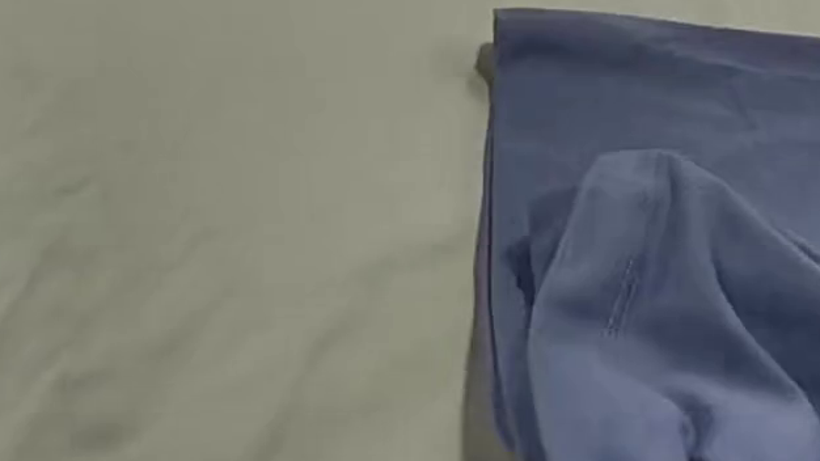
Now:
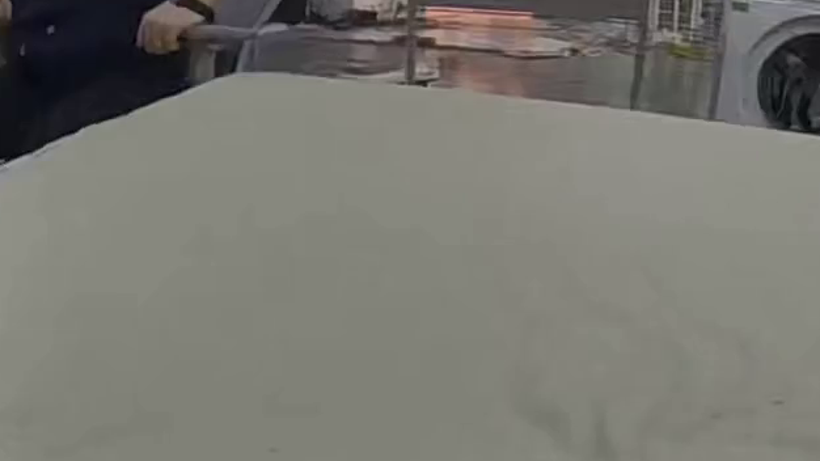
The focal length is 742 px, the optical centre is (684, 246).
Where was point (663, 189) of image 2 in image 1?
out of view
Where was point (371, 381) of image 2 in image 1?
[272, 34]
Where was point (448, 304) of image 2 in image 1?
out of view
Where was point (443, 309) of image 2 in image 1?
out of view
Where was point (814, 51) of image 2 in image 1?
out of view
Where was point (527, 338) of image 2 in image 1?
out of view
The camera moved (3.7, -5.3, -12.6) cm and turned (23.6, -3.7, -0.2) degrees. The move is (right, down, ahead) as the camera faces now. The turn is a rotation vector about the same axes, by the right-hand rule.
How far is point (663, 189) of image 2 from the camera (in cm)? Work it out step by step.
Same point in image 1: out of view, so can't triangulate
Estimated depth ≈ 83.8 cm
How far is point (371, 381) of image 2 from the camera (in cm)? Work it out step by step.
Same point in image 1: (272, 34)
Lens distortion: too large to triangulate
Estimated depth ≈ 42.8 cm
